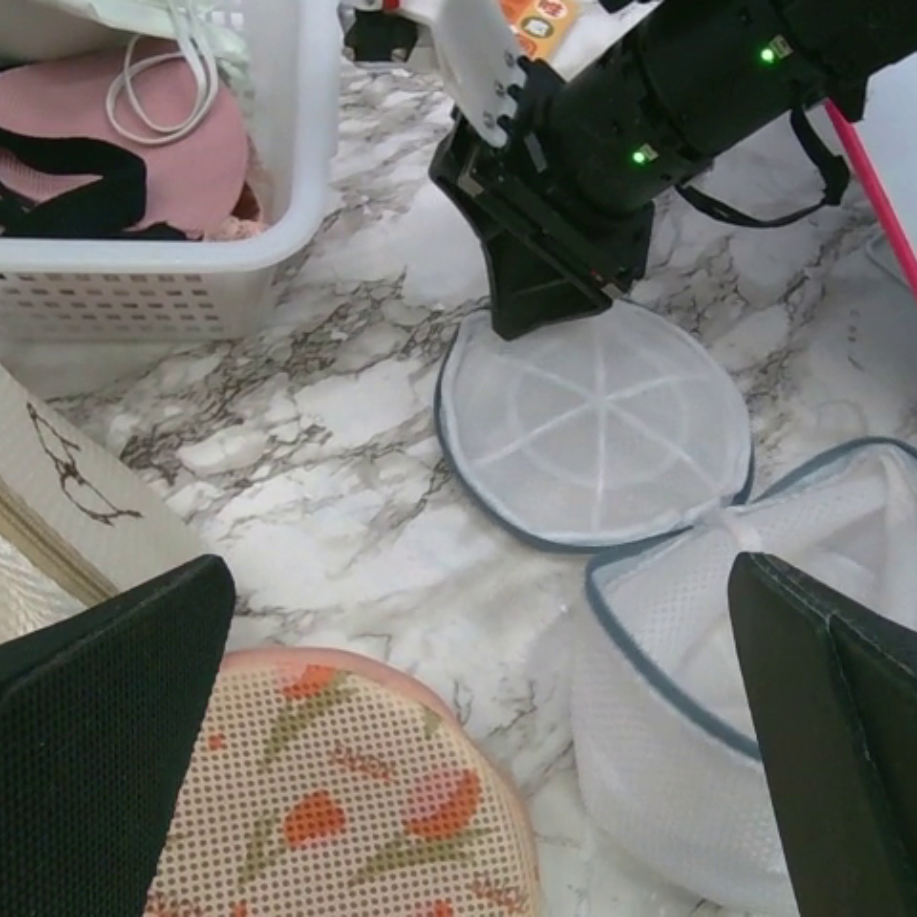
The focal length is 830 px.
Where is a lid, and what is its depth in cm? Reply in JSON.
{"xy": [587, 411], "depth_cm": 41.9}
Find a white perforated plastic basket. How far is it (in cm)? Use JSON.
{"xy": [42, 291], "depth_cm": 33.7}
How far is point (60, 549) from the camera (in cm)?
22.4
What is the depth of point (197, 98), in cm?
38.0
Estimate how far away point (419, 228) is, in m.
0.463
